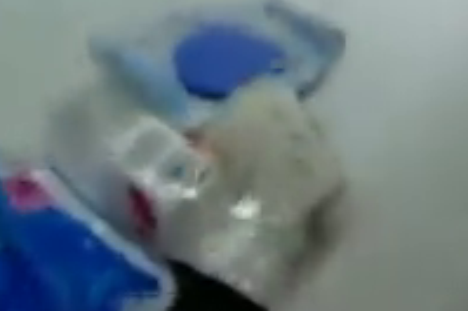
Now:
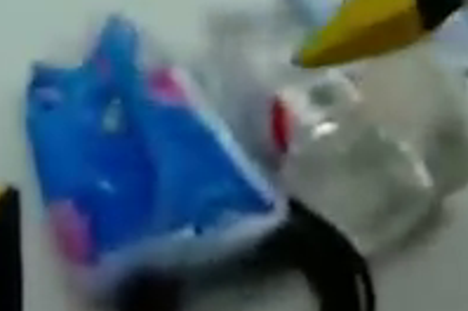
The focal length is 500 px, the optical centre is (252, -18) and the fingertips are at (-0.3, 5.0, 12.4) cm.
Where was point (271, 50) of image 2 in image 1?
[115, 124]
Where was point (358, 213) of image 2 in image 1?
[239, 263]
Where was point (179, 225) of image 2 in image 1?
out of view
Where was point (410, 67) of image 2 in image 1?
[254, 108]
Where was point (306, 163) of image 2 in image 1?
[178, 231]
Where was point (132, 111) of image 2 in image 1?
[6, 232]
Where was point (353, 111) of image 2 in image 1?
[205, 171]
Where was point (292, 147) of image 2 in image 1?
[160, 219]
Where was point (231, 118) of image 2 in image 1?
[98, 207]
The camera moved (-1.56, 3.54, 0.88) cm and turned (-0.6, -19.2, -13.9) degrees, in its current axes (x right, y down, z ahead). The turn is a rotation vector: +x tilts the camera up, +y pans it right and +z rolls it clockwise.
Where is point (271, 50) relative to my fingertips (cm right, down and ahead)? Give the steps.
In image 1: (115, 124)
Lens distortion: too large to triangulate
Depth ≈ 26.8 cm
Right of the camera = (x - centre x) * depth / focal length = (271 - 252) * 26.8 / 500 = 1.0 cm
Down from the camera = (y - centre y) * depth / focal length = (50 - (-18)) * 26.8 / 500 = 3.6 cm
Offset = (right, down, depth) - fingertips = (1.0, 3.6, 26.8) - (-0.3, 5.0, 12.4) = (1.3, -1.4, 14.4) cm
Between the fingers? no
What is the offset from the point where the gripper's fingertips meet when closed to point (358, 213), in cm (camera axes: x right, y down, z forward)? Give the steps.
In image 1: (239, 263)
Lens distortion: too large to triangulate
Depth ≈ 23.1 cm
Right of the camera ≈ 5.4 cm
Down from the camera ≈ 11.7 cm
Offset = (right, down, depth) - fingertips = (5.4, 11.7, 23.1) - (-0.3, 5.0, 12.4) = (5.7, 6.7, 10.7) cm
Between the fingers? no
